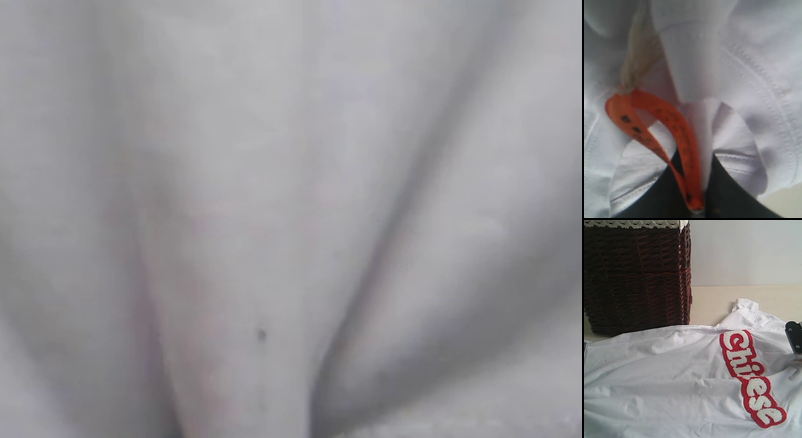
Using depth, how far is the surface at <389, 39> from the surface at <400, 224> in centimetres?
2.1
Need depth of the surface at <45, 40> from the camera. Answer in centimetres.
10.6
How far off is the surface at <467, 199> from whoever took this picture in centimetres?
11.3
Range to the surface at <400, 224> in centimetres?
11.4
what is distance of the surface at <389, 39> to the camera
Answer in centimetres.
10.8
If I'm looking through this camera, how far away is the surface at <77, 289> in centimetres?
11.2
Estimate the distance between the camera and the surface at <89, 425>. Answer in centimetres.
11.6
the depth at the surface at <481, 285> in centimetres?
11.5
